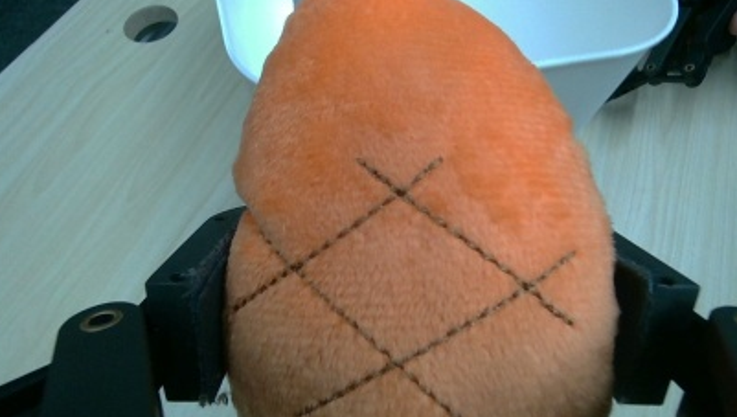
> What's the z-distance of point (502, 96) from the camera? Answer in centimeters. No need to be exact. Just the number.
7
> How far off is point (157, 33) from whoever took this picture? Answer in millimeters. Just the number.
374
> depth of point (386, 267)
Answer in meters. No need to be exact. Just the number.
0.06
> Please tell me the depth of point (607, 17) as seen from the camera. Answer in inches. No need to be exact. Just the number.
8
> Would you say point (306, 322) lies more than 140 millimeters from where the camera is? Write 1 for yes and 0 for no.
0
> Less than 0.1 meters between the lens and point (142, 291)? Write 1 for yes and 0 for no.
0
